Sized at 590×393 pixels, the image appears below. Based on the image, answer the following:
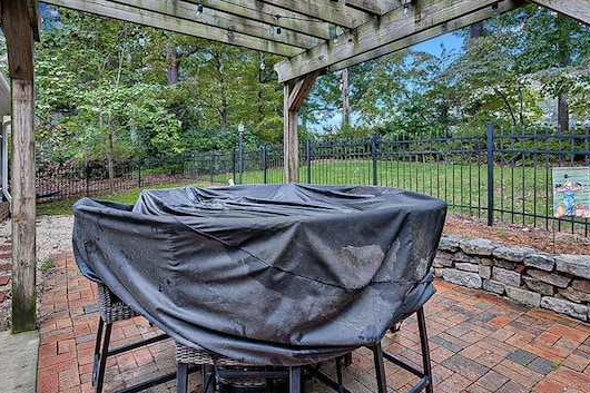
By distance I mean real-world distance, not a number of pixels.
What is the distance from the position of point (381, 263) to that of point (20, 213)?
2657mm

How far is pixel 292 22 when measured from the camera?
333cm

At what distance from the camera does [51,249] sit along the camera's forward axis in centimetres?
514

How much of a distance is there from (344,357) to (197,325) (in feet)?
4.33

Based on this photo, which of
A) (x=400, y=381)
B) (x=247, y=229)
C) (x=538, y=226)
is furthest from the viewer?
(x=538, y=226)

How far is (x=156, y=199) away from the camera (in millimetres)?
2326

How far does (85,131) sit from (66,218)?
273 centimetres

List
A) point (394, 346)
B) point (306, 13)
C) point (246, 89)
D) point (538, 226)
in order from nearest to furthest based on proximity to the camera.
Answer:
1. point (394, 346)
2. point (306, 13)
3. point (538, 226)
4. point (246, 89)

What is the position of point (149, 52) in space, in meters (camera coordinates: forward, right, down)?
(12.06, -4.94, -4.89)

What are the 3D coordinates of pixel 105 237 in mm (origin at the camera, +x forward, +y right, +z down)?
(1405, -751, 163)

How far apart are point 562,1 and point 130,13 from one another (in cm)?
311

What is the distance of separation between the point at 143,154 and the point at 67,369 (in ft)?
39.7

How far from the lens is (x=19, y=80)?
2.54 m

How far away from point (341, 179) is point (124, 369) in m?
4.96

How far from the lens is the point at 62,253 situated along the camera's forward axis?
4.95 meters

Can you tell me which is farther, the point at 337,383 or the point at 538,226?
the point at 538,226

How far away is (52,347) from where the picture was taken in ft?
8.03

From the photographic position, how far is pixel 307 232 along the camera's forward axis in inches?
45.6

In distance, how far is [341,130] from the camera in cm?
1551

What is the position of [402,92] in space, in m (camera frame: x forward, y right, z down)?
(13.83, 4.07, -3.94)

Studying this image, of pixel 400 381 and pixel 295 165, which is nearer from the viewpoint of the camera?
pixel 400 381

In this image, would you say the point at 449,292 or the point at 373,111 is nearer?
the point at 449,292

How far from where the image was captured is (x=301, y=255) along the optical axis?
1.16 meters
